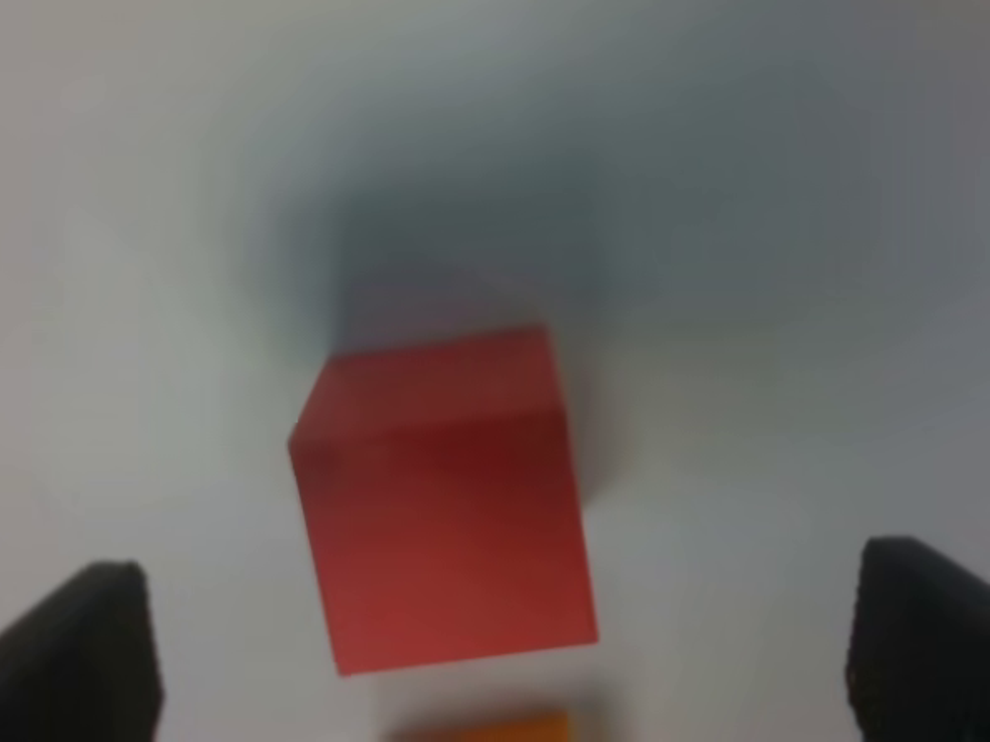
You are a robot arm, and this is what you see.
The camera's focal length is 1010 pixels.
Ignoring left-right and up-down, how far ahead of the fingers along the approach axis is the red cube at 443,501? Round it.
0.03 m.

